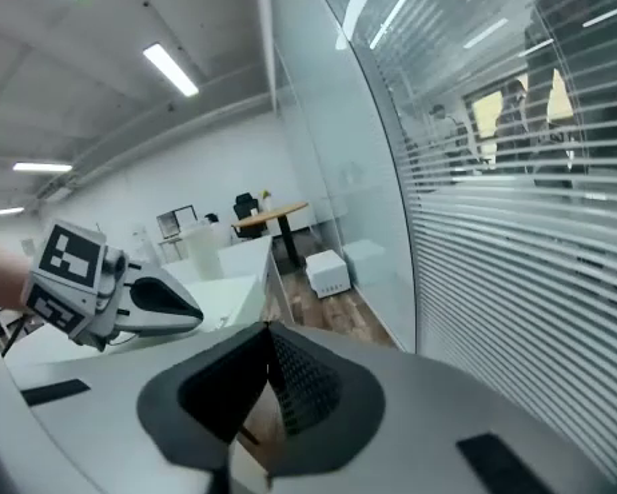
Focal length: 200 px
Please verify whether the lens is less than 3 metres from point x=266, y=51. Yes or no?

yes

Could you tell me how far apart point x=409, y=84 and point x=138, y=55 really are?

3.75 metres

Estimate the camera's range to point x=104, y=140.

2.30 metres

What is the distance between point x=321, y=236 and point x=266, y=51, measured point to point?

2.52 metres

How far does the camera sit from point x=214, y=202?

3.71 metres

